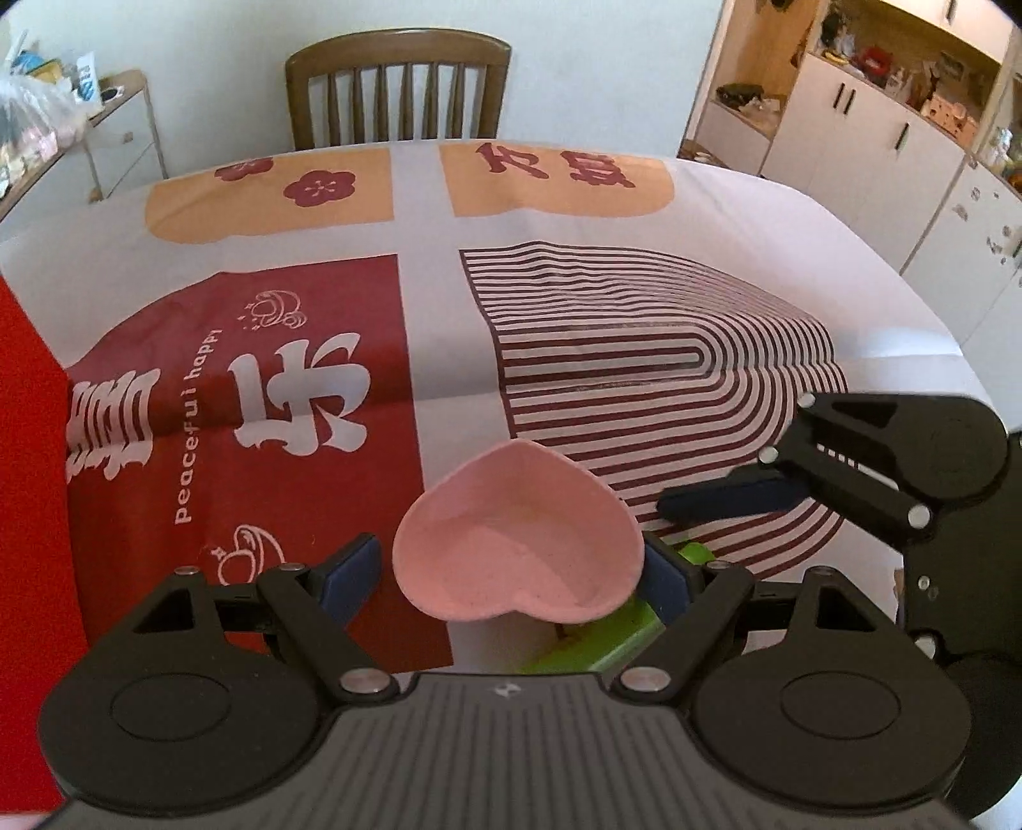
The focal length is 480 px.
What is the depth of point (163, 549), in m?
0.138
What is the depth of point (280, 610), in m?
0.079
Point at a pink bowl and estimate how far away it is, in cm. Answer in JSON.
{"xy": [523, 531], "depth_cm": 14.6}
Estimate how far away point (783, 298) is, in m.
0.279
